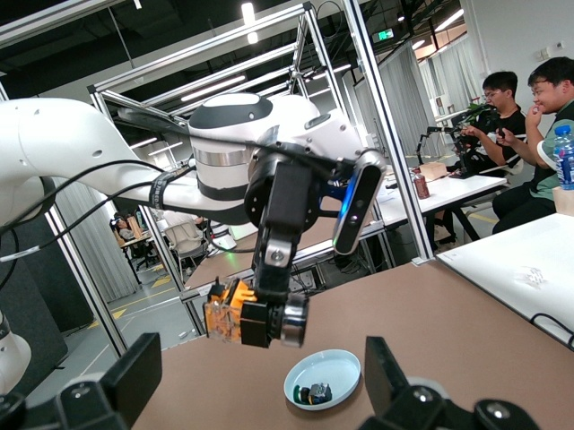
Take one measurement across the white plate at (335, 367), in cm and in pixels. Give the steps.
Real size ≈ 18.2 cm
Edge pixels: (287, 398), (359, 362)
Size in pixels = √((359 - 287)² + (398 - 362)²) = 80 px
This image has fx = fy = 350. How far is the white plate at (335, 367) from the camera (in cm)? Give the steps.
Depth = focal length · real size / size in pixels = 350 · 18.2 / 80 = 79.6 cm
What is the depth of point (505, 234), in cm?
122.9
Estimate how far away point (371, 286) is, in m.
1.21
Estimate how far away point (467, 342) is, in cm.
76.6
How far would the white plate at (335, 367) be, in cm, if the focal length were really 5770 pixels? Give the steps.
Depth = focal length · real size / size in pixels = 5770 · 18.2 / 80 = 1312.7 cm
